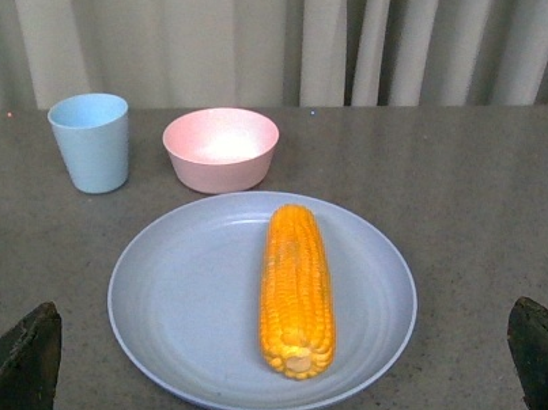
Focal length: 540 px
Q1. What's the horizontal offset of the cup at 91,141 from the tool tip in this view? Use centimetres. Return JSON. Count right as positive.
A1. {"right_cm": -15}

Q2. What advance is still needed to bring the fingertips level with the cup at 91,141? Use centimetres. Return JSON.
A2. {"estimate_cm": 39}

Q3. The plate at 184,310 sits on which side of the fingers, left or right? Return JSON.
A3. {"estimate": "left"}

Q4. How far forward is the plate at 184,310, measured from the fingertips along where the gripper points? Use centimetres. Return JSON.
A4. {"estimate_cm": 23}

